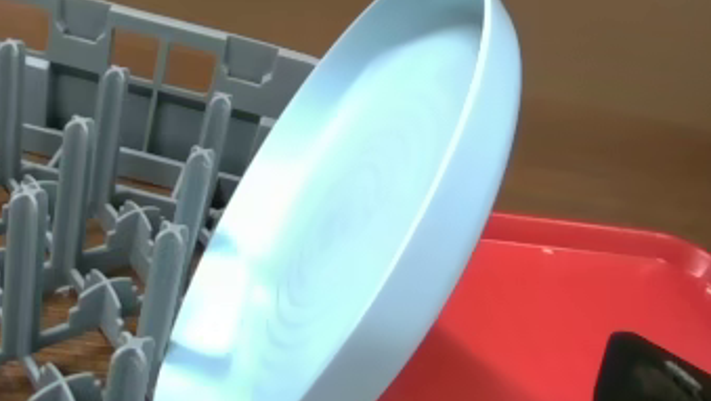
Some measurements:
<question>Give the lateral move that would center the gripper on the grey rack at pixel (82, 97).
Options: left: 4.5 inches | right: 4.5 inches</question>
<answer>left: 4.5 inches</answer>
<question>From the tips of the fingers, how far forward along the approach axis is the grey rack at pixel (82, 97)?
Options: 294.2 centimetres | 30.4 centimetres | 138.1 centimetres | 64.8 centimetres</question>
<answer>30.4 centimetres</answer>
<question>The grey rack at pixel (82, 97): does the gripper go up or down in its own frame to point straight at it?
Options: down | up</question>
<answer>down</answer>
